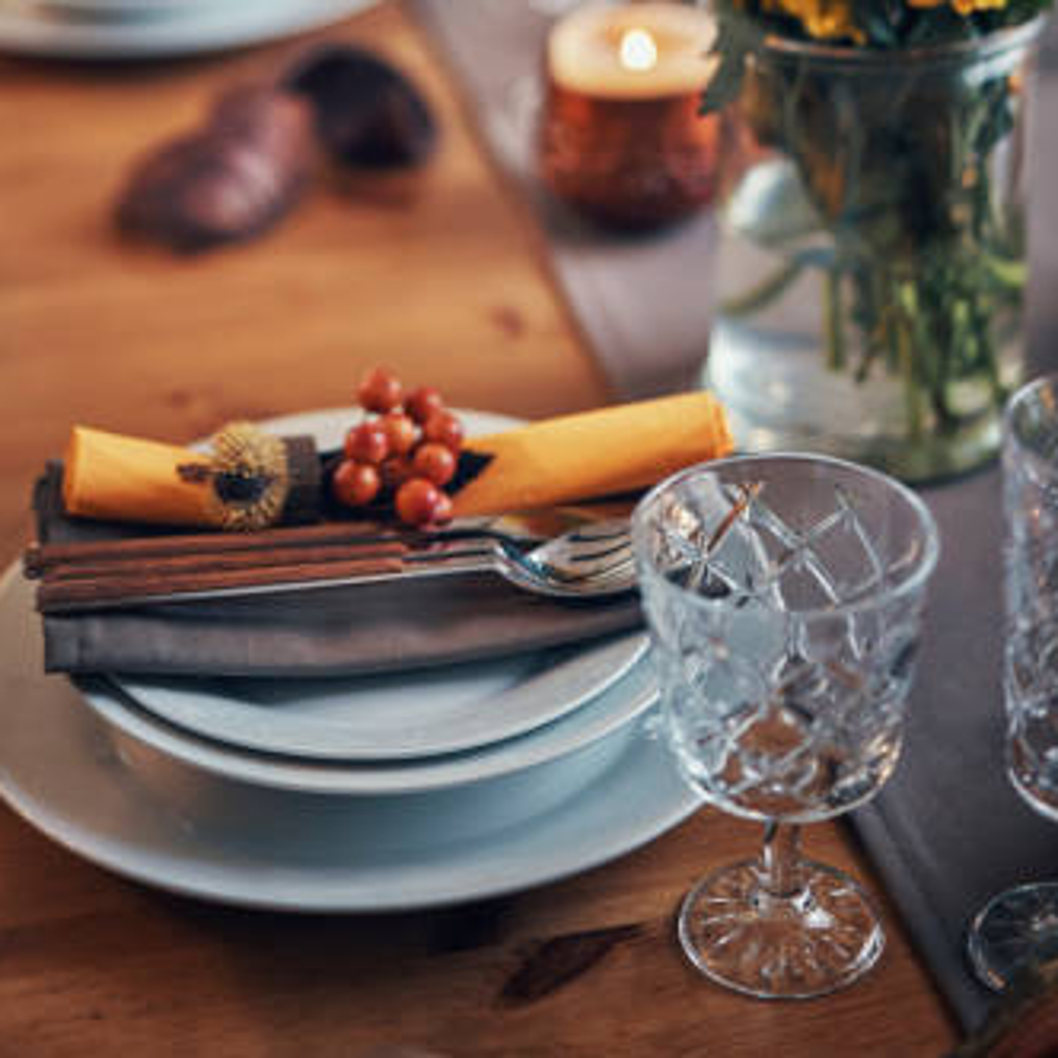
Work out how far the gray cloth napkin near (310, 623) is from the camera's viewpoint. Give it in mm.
1254
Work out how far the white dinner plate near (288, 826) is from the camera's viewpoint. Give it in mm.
1208
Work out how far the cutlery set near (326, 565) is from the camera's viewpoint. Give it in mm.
1261
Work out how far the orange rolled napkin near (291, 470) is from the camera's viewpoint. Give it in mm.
1313
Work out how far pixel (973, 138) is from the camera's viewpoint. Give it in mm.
1365
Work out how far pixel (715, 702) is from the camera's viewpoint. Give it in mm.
1147
